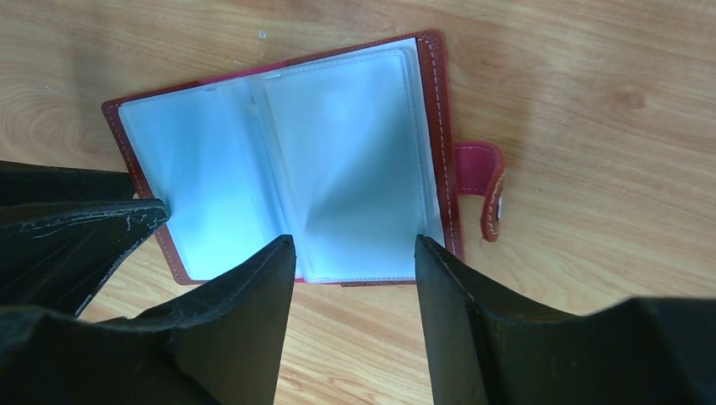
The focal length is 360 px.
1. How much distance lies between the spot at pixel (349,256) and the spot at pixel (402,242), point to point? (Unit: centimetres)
2.5
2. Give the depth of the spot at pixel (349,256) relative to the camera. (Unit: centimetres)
16.3
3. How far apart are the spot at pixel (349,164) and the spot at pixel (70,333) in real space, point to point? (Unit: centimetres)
11.5
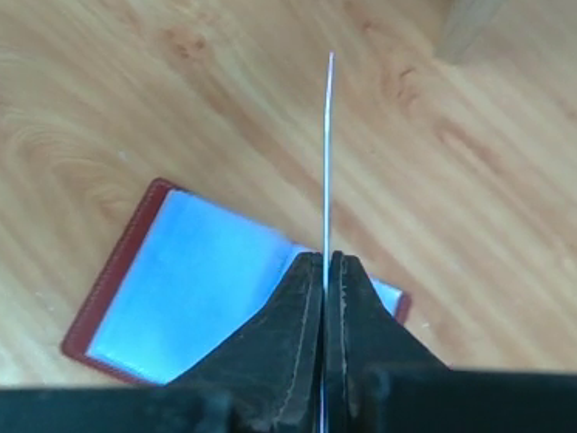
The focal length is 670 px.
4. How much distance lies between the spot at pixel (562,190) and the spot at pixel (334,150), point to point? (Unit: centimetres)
15.0
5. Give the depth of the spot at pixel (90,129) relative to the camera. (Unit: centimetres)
37.4
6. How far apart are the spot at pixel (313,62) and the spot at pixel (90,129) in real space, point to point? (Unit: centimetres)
14.0
